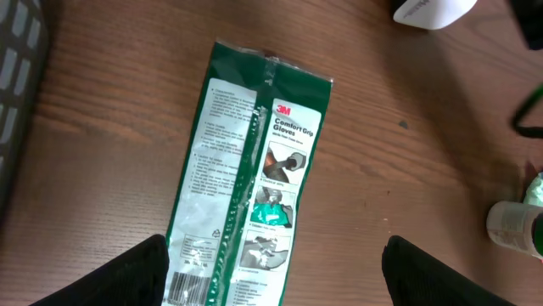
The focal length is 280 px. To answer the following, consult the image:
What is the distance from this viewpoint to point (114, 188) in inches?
10.28

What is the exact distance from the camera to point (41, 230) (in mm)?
243

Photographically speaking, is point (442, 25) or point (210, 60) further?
point (442, 25)

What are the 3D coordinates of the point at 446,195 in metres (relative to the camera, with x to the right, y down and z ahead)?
(0.245, 0.059, 0.388)

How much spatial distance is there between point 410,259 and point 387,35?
353mm

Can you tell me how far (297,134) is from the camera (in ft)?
0.993

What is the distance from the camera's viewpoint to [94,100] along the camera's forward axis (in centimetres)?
25.6

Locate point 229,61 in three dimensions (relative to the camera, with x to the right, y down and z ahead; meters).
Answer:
(-0.047, -0.097, 0.291)

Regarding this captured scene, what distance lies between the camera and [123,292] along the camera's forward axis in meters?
0.073

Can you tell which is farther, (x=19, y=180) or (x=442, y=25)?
(x=442, y=25)

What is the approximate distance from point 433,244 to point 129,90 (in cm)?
42.3

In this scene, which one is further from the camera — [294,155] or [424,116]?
[424,116]

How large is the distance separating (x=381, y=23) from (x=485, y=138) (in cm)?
23.9

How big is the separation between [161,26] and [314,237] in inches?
11.08

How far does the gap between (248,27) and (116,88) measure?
149 millimetres

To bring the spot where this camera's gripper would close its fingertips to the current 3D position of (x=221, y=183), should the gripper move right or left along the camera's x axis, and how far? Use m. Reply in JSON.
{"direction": "left", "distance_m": 0.052}

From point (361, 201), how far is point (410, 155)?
9.6 centimetres

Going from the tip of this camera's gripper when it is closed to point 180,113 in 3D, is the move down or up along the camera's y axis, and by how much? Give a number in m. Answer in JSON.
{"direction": "up", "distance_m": 0.074}

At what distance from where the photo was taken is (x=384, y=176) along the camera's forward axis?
14.00 inches

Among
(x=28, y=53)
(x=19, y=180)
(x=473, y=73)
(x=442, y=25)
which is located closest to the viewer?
(x=28, y=53)

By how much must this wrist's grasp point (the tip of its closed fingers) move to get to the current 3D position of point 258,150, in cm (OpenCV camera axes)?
(-1.5, -3.7, 19.2)

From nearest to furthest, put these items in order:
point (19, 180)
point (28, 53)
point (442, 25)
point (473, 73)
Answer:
point (28, 53) → point (19, 180) → point (442, 25) → point (473, 73)

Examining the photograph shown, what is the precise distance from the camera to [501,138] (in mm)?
422

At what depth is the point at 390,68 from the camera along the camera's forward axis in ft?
1.179

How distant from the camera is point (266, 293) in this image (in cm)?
29.2

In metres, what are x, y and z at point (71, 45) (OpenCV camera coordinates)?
(-0.186, -0.099, 0.251)

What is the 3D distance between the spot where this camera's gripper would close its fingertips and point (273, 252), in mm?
210
